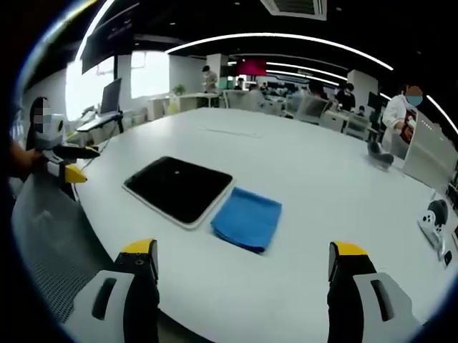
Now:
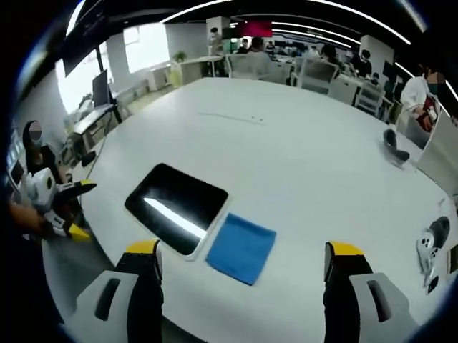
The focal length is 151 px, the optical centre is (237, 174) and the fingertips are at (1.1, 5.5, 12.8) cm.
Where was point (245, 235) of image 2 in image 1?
[252, 206]
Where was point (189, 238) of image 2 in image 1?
[192, 208]
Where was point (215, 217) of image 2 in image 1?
[219, 194]
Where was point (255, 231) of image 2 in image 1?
[262, 203]
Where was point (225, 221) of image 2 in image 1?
[231, 195]
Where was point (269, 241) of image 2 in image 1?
[276, 212]
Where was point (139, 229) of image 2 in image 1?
[138, 203]
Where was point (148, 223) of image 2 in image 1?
[147, 197]
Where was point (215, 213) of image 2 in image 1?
[219, 191]
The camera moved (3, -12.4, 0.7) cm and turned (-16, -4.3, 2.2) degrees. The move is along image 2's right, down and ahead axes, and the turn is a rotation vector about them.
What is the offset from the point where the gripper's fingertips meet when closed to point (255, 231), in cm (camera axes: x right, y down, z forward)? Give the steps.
Match in image 1: (262, 203)
Lens distortion: small
With the camera's turn undone = (262, 203) rotated by (16, 4.3, -2.2) degrees = (274, 159)
Shift in y = 159 − 231 = -72 px
Pixels from centre = 159 − 174 = -15 px
Depth = (focal length × move down − pixels from centre × move ahead) ÷ shift = (151 × (-12.4) − (-15) × 0.7) ÷ (-72) = (-1872.4 − (-10.5)) ÷ (-72) = -1861.9 ÷ (-72) = 25.9 cm
Right of the camera ≈ 3.2 cm
Down from the camera ≈ 10.5 cm
Offset = (right, down, depth) − fingertips = (3.2, 10.5, 25.9) − (1.1, 5.5, 12.8) = (2.1, 5.0, 13.1) cm
Between the fingers? no
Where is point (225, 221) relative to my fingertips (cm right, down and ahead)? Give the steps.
Match in image 1: (231, 195)
Lens distortion: small
With the camera's turn undone = (231, 195) rotated by (16, 4.3, -2.2) degrees = (242, 153)
Shift in y = 153 − 221 = -68 px
Pixels from centre = 153 − 174 = -21 px
Depth = (focal length × move down − pixels from centre × move ahead) ÷ shift = (151 × (-12.4) − (-21) × 0.7) ÷ (-68) = (-1872.4 − (-14.7)) ÷ (-68) = -1857.7 ÷ (-68) = 27.3 cm
Right of the camera ≈ -2.2 cm
Down from the camera ≈ 8.9 cm
Offset = (right, down, depth) − fingertips = (-2.2, 8.9, 27.3) − (1.1, 5.5, 12.8) = (-3.3, 3.4, 14.5) cm
Between the fingers? no
